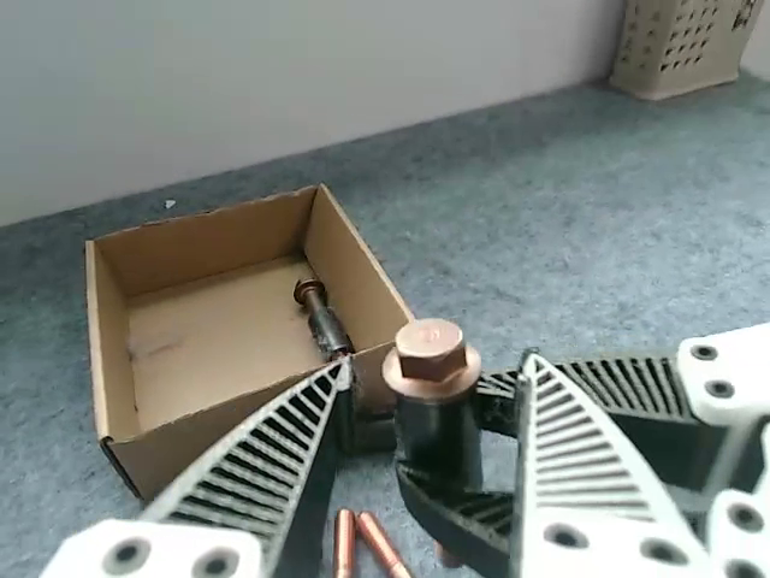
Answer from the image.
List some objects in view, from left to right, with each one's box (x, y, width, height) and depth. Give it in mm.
- brown cardboard box: [87, 185, 324, 315], 344 mm
- copper rod: [333, 509, 23, 69], 244 mm
- copper rod: [357, 512, 56, 66], 242 mm
- beige plastic basket: [610, 0, 154, 100], 548 mm

